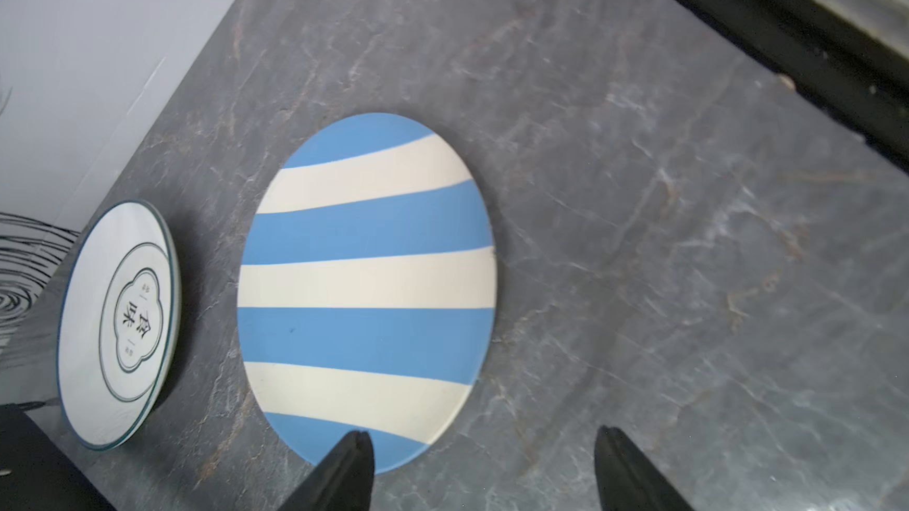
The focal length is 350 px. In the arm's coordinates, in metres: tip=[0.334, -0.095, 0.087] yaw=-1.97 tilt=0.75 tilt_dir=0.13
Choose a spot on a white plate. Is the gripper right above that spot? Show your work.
White plate: pixel (120, 319)
Spot straight below the gripper: (557, 388)
Error right in the picture ~ -0.415 m
Error up in the picture ~ 0.022 m
Picture right, in the arm's axes = (cos(yaw), sin(yaw)) = (cos(-1.97), sin(-1.97)) = (-0.389, -0.921)
Picture up, in the arm's axes = (-sin(yaw), cos(yaw)) = (0.921, -0.389)
Move = error right * picture right + error up * picture up = -0.415 * (-0.389, -0.921) + 0.022 * (0.921, -0.389) = (0.182, 0.374) m
Goal = tip + move = (0.334, -0.095) + (0.182, 0.374) = (0.516, 0.279) m
Distance to move = sqrt(0.182**2 + 0.374**2) = 0.416 m
Lined up (within 0.02 m)? 0.416 >= 0.02, so no
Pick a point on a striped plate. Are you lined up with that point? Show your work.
Striped plate: pixel (366, 297)
Spot straight below the gripper: (557, 388)
Error right in the picture ~ -0.118 m
Error up in the picture ~ 0.041 m
Picture right, in the arm's axes = (cos(yaw), sin(yaw)) = (cos(-1.97), sin(-1.97)) = (-0.389, -0.921)
Picture up, in the arm's axes = (-sin(yaw), cos(yaw)) = (0.921, -0.389)
Move = error right * picture right + error up * picture up = -0.118 * (-0.389, -0.921) + 0.041 * (0.921, -0.389) = (0.084, 0.093) m
Goal = tip + move = (0.334, -0.095) + (0.084, 0.093) = (0.418, -0.002) m
Distance to move = sqrt(0.084**2 + 0.093**2) = 0.125 m
Lined up (within 0.02 m)? 0.125 >= 0.02, so no
